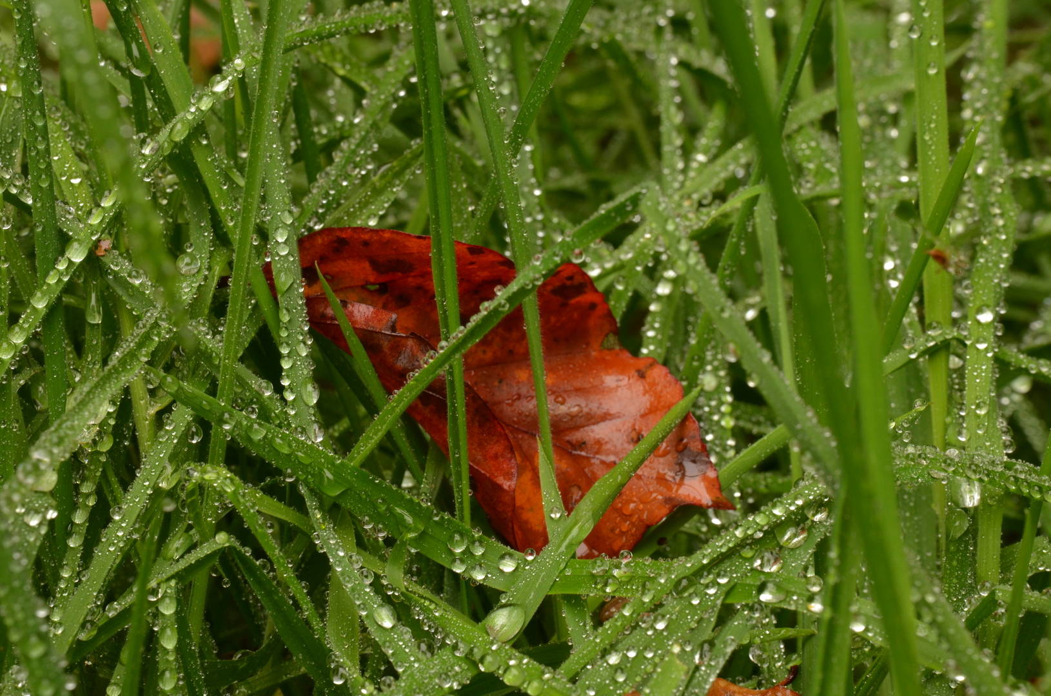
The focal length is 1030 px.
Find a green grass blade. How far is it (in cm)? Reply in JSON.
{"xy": [494, 315], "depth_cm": 13.3}
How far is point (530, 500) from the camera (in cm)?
14.6
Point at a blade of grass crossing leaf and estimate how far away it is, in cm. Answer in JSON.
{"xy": [576, 531], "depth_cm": 13.5}
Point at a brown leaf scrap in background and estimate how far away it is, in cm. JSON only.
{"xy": [505, 392], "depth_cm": 15.8}
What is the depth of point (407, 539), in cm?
13.4
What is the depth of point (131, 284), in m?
0.15
